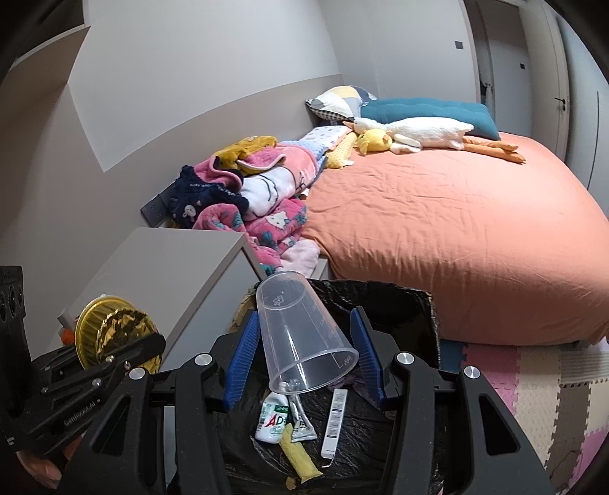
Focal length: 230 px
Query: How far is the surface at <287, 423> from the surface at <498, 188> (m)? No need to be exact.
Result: 1.12
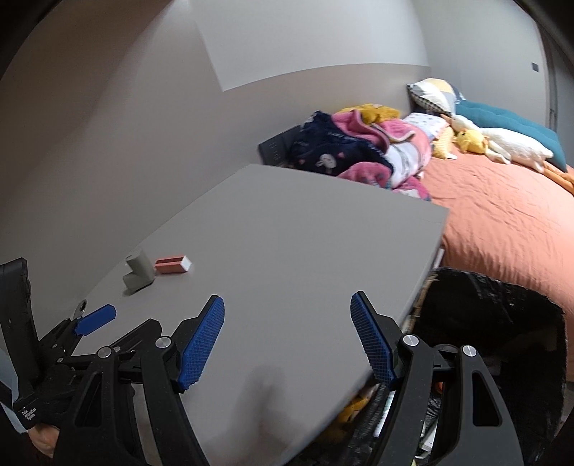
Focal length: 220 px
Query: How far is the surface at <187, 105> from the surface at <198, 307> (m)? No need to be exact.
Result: 0.43
